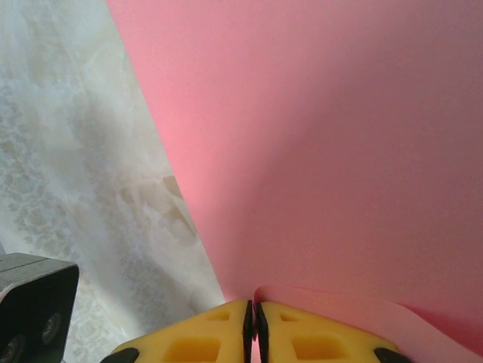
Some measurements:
in-plane offset from the gripper's centerline to the sheet @ (344, 144) ... 1.5 cm right, 5.6 cm up
the sheet @ (344, 144) z distance from camera ... 5.7 cm
